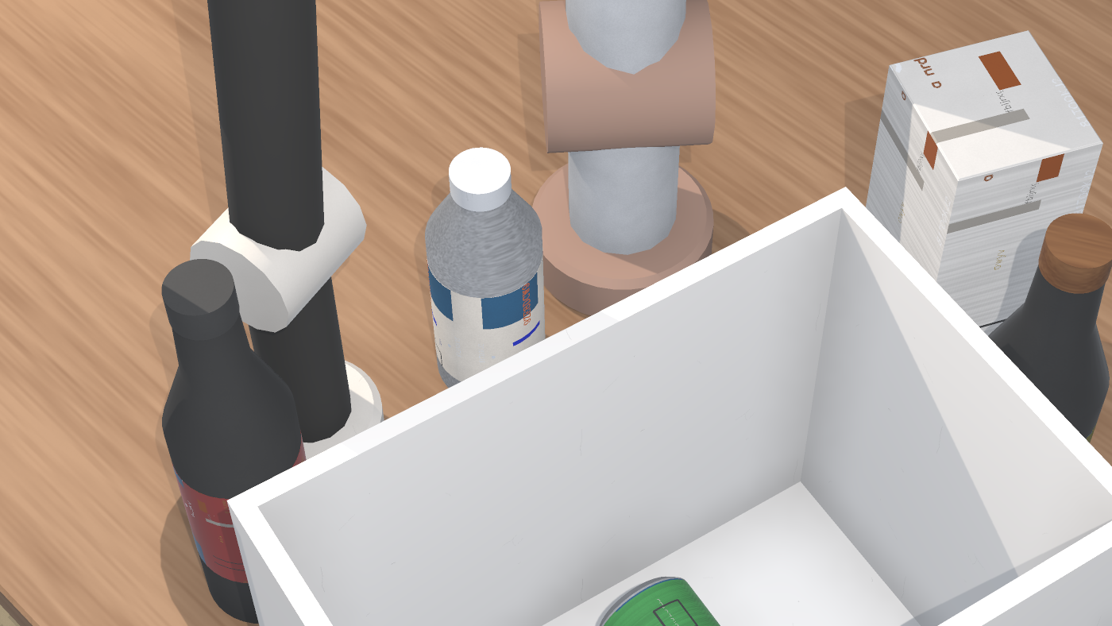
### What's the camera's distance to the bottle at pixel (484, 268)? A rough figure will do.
40 inches.

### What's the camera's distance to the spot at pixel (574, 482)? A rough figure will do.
36 inches.

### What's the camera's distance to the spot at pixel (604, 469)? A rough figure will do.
37 inches.

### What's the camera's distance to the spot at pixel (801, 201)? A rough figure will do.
46 inches.

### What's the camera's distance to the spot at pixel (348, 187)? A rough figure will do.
47 inches.

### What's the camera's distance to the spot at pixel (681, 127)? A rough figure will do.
40 inches.

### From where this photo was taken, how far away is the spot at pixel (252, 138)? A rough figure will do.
33 inches.

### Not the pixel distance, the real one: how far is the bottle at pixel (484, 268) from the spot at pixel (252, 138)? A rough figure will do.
7 inches.

